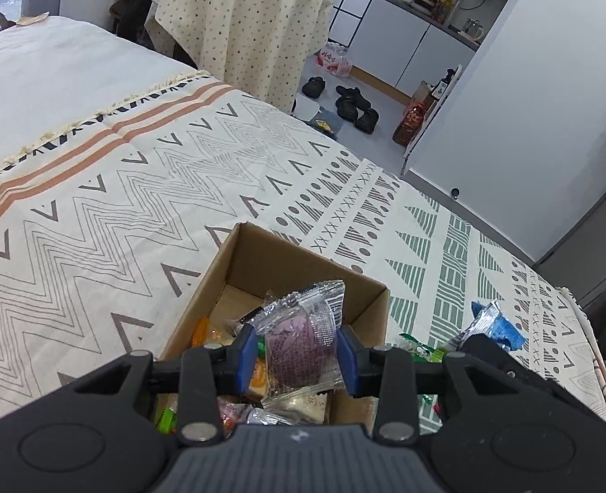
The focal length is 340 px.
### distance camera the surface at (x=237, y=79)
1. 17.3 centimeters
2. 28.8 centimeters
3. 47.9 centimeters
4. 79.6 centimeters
4

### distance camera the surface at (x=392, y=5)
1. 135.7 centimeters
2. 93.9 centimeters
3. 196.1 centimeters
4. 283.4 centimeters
3

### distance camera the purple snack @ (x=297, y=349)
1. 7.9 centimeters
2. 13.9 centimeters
2

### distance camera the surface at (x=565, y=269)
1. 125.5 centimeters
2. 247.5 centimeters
1

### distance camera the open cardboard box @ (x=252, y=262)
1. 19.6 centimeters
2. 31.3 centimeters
2

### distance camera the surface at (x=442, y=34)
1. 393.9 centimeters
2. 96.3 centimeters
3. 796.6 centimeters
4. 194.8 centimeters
4

